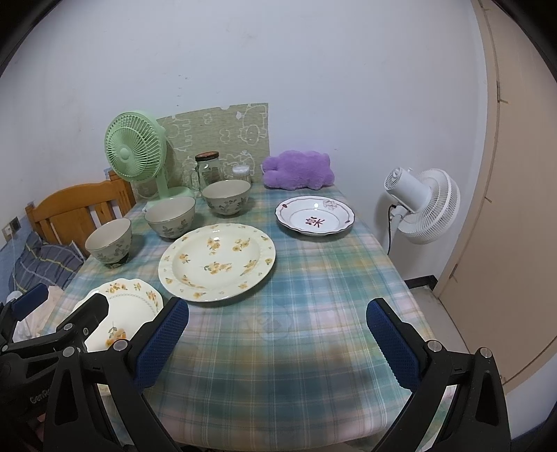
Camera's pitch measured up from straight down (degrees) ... 59
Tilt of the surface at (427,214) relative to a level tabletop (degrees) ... 62
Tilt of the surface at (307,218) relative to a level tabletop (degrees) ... 5
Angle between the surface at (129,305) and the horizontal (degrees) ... 18
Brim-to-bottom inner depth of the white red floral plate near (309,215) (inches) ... 1.1
